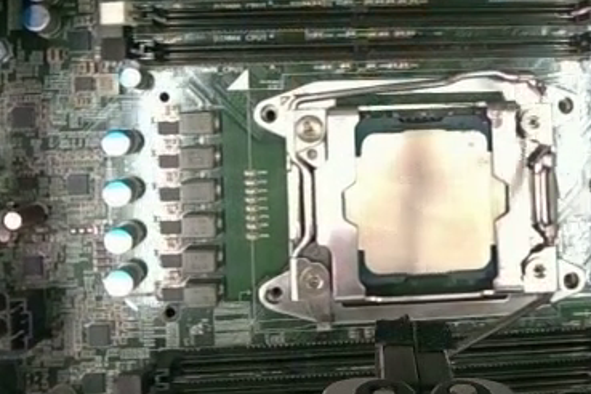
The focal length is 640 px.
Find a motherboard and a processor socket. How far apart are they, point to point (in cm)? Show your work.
Motherboard: pixel (220, 144), depth ≈ 19.9 cm
Processor socket: pixel (423, 201), depth ≈ 19.5 cm
Difference in the image plane ≈ 6.6 cm
Depth difference = 19.9 - 19.5 = 0.4 cm
Straight-line distance = √(difference in the image plane² + depth difference²) = √(6.6² + 0.4²) = 6.6 cm
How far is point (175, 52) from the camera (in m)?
0.197
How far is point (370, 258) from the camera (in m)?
0.194
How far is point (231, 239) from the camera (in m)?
0.199
